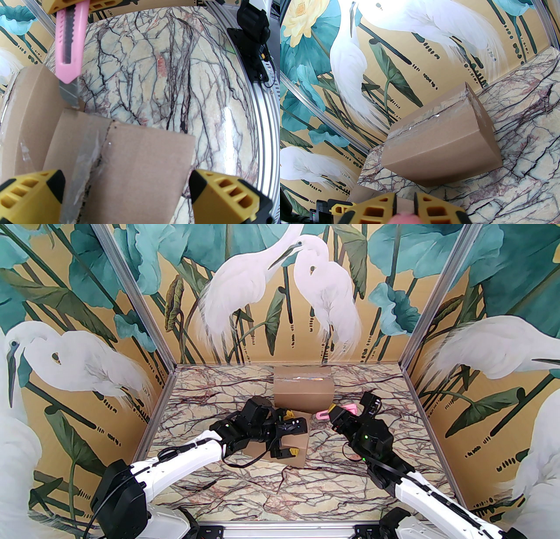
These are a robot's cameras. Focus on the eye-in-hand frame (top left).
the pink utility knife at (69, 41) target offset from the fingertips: 0.037 meters to the left; 0.083 meters up; 0.052 meters forward
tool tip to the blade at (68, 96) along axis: 0.050 meters
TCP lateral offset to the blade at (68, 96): 0.042 meters to the left
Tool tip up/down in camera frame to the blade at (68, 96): up
